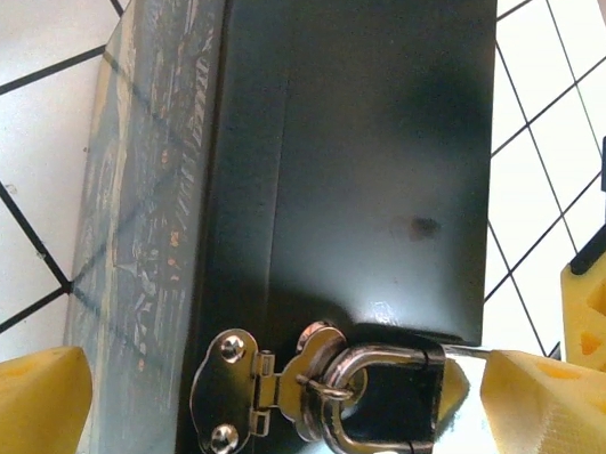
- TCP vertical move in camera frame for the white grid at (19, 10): up
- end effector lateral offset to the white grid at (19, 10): left 13.3cm
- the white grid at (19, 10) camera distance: 22.5cm
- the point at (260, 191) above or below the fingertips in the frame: above
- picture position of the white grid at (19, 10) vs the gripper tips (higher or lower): higher
